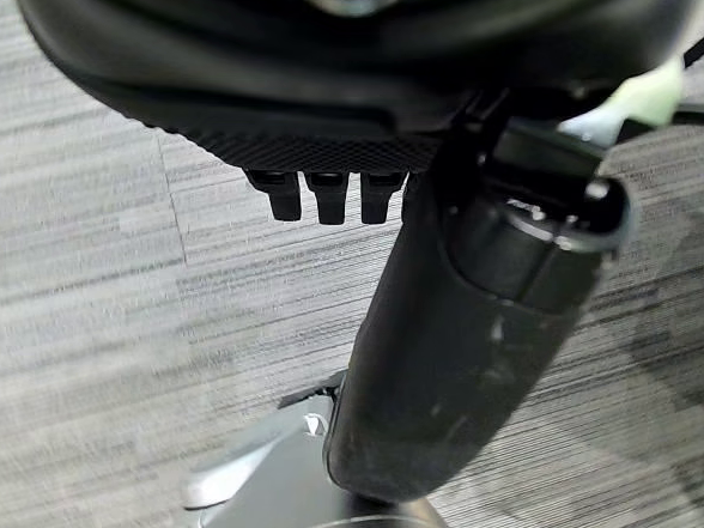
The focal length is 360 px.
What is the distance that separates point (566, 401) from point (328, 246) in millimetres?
467

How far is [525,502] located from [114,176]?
841 millimetres

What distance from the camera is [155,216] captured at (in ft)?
1.965

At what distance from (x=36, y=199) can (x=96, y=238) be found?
118 mm

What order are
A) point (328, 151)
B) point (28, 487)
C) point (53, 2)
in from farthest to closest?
point (28, 487) > point (328, 151) > point (53, 2)

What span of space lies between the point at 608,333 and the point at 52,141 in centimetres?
97.7

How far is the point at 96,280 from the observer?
1.886 ft

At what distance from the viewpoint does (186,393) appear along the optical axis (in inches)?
21.72

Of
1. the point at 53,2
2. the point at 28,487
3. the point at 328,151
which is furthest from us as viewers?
the point at 28,487

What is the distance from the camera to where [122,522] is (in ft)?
1.720

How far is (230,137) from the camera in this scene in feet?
0.217

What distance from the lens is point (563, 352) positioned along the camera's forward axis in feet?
1.939

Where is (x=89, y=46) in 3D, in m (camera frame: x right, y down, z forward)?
(-0.033, -0.027, 0.048)

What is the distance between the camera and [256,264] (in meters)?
0.591

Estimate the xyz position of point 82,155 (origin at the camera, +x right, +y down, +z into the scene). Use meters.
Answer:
(-0.441, -0.177, 0.614)

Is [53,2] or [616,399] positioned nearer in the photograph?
[53,2]

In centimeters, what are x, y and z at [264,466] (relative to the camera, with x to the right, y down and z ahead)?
(-4.0, 9.2, 16.1)

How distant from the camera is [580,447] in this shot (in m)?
0.566

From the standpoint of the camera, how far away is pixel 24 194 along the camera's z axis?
0.596 m

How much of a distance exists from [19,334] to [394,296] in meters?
0.720

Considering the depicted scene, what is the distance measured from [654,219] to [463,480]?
0.564 meters

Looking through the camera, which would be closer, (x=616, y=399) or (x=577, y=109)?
(x=577, y=109)

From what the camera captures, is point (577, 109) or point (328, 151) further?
point (328, 151)
